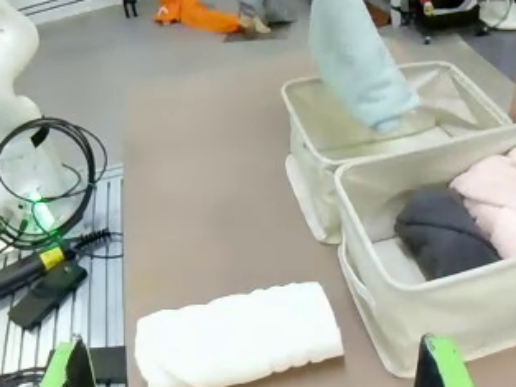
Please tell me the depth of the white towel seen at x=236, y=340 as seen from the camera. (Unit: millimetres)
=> 603 millimetres.
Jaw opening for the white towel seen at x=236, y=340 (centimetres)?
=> 9.5 centimetres.
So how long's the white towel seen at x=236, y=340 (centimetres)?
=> 21.2 centimetres.
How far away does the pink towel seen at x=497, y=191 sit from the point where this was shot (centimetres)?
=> 69.5 centimetres.
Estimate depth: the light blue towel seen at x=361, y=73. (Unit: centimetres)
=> 71.0 centimetres.
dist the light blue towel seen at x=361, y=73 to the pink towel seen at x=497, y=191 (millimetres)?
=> 221 millimetres.
